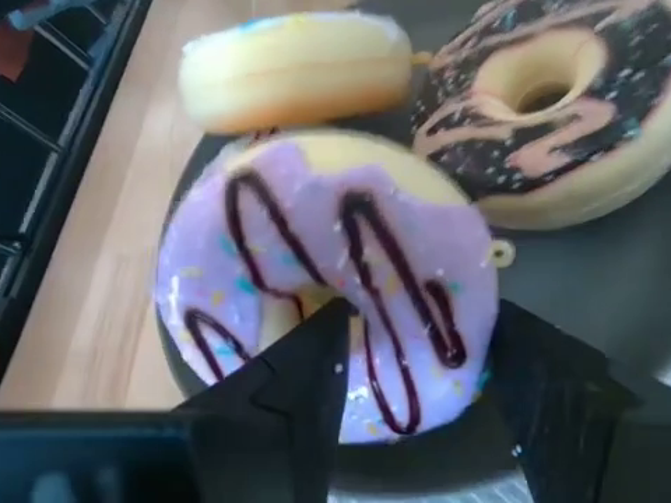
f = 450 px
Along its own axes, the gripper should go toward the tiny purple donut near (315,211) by 0.9 inches to the left and 1.2 inches up.
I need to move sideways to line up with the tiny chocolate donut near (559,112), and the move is 1.4 inches to the right.
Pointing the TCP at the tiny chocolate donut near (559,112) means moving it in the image up.
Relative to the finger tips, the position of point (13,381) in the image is lower.
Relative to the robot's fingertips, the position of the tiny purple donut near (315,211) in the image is higher.
